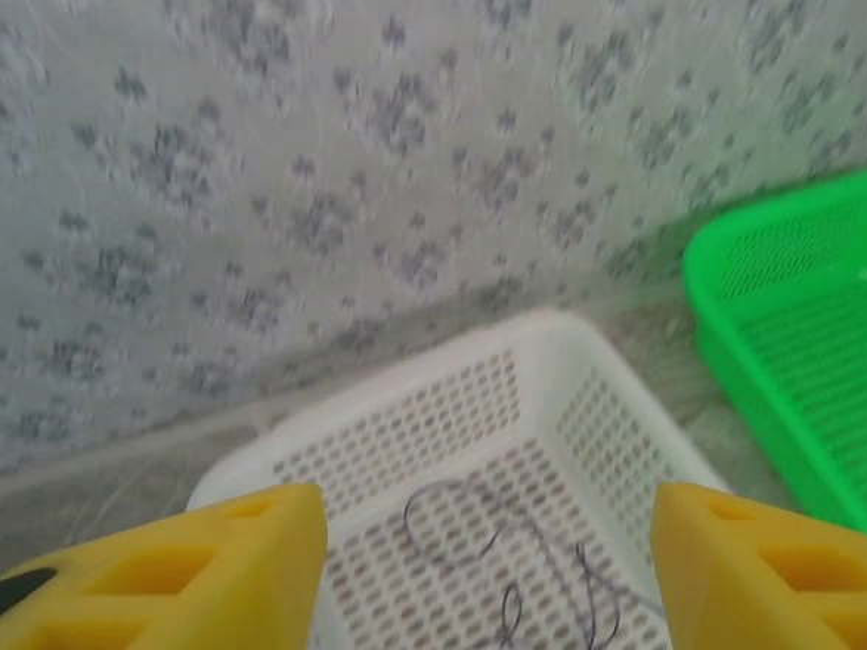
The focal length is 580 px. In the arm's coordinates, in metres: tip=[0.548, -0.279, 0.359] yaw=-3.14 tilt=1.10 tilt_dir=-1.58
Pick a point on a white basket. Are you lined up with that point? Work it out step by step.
White basket: pixel (591, 370)
Spot straight below the gripper: below the image
Error right in the image ~ 0.069 m
Error up in the image ~ 0.160 m
Image right, in the arm's axes = (cos(yaw), sin(yaw)) = (cos(-3.14), sin(-3.14)) = (-1.000, -0.002)
Image up, in the arm's axes = (-sin(yaw), cos(yaw)) = (0.002, -1.000)
Move = error right * image right + error up * image up = 0.069 * (-1.000, -0.002) + 0.160 * (0.002, -1.000) = (-0.069, -0.160) m
New position = tip + move = (0.548, -0.279) + (-0.069, -0.160) = (0.479, -0.439) m
Distance to move = sqrt((-0.069)**2 + (-0.160)**2) = 0.174 m
Lined up (within 0.02 m)? 0.174 >= 0.02, so no
